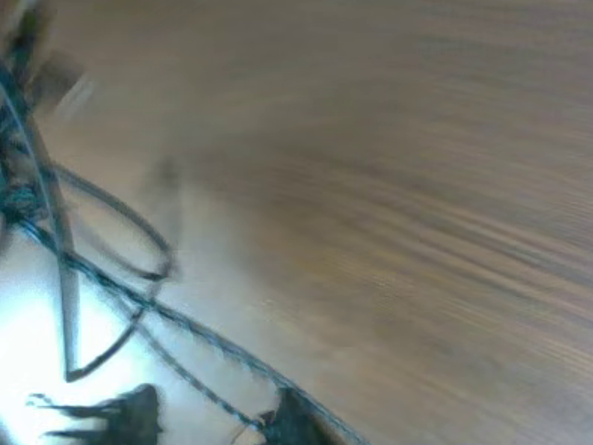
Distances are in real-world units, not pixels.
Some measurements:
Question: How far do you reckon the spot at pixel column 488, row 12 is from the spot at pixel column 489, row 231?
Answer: 13.5 cm

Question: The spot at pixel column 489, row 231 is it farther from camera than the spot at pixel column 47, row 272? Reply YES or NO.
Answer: NO

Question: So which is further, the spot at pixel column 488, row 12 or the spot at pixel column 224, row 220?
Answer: The spot at pixel column 224, row 220

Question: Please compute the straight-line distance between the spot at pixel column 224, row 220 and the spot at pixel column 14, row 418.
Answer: 29.9 cm

